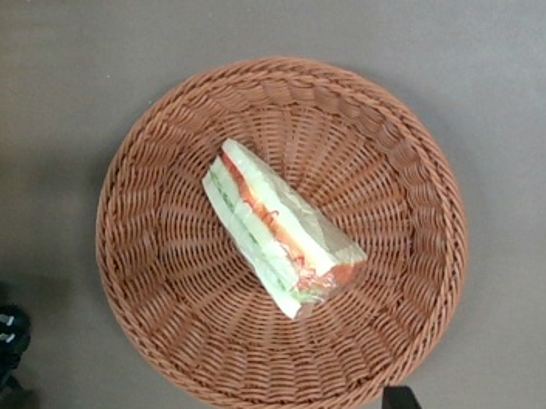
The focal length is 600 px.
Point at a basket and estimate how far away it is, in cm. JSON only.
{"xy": [169, 287], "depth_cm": 52.8}
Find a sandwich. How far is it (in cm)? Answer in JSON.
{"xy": [279, 226], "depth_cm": 42.3}
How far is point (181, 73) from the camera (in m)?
0.519
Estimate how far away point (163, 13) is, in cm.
51.4
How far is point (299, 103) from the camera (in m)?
0.494
